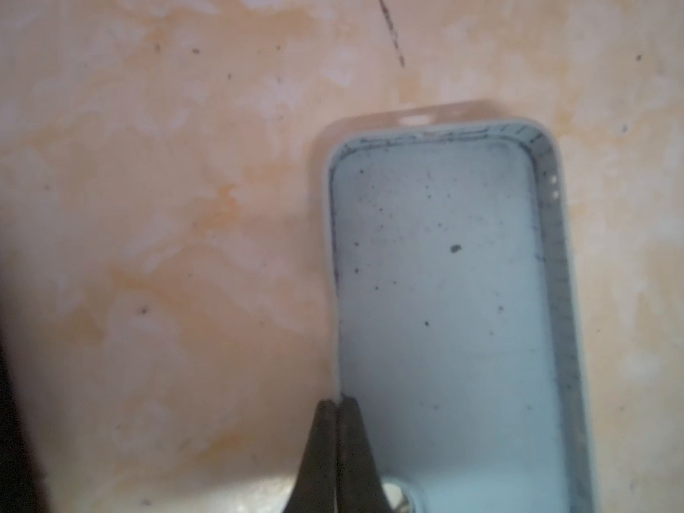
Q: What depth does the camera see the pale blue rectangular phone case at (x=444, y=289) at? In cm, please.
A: ~9.9 cm
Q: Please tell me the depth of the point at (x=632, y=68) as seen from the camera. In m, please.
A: ~0.107 m
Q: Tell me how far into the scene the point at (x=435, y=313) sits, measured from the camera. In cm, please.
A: ~9.9 cm
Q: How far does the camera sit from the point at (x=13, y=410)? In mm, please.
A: ~85 mm
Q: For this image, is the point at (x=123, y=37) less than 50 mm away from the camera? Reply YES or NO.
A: NO
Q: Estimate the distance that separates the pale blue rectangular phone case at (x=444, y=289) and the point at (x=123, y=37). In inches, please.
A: ~5.0 in
